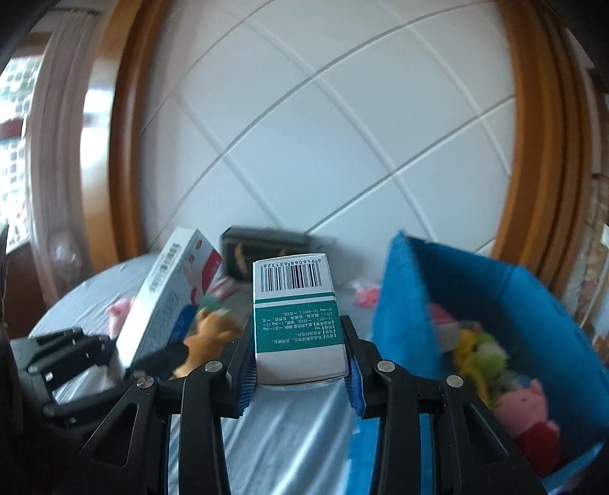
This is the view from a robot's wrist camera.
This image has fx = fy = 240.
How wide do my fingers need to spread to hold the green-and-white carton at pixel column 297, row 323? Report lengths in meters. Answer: Best guess: 0.036 meters.
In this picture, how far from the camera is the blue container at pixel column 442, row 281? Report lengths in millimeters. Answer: It's roughly 517 millimeters from the lens.
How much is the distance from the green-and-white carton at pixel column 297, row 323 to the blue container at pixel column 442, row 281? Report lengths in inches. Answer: My estimate is 22.0 inches.
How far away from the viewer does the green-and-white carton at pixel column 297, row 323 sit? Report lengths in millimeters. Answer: Looks like 95 millimeters.
